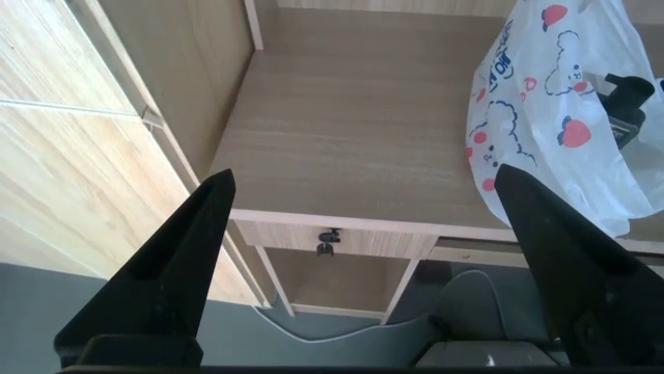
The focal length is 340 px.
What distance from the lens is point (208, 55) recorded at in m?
0.466

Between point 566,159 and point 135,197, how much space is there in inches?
22.40

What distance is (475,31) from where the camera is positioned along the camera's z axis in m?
0.643

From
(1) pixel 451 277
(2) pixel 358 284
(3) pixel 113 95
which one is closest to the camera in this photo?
(3) pixel 113 95

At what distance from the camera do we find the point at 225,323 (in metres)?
1.029

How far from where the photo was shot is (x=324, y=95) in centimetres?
54.3

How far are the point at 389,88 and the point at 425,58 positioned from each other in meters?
0.108

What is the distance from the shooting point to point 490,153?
16.51 inches

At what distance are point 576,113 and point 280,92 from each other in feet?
1.293

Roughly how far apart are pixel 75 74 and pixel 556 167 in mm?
482

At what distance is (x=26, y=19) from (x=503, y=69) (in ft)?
1.552

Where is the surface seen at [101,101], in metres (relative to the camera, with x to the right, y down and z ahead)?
(-0.238, -0.097, 0.353)

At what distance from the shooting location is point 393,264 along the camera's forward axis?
826mm

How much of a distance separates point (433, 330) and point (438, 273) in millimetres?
181

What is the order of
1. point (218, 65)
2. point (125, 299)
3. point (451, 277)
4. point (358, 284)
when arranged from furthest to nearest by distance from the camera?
point (451, 277) > point (358, 284) > point (218, 65) > point (125, 299)

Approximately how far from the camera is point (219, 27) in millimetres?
483

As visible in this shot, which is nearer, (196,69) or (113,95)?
(113,95)

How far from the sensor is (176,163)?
442 mm

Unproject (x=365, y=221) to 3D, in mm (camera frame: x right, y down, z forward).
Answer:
(44, 33, 421)

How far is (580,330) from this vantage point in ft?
0.283

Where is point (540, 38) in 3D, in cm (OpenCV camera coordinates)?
(22.2, -16.5, 35.9)

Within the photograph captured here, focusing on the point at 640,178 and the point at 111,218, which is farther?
the point at 111,218

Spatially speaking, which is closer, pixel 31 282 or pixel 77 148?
pixel 77 148
